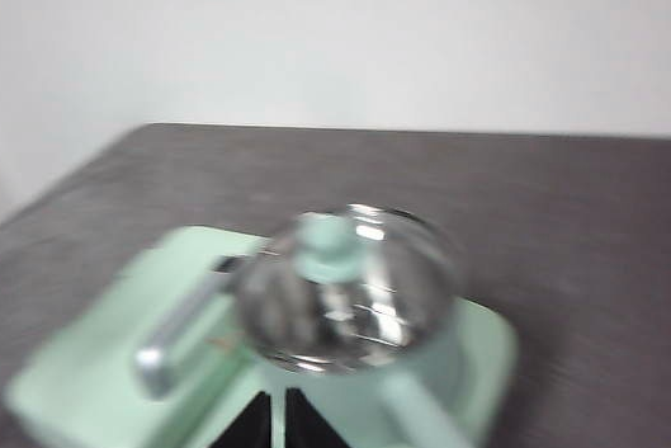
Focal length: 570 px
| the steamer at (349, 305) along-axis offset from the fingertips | 264 mm |
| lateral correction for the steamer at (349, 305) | right |
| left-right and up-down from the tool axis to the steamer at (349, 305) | 52 mm right / 96 mm down |
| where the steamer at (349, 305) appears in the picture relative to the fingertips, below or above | above |
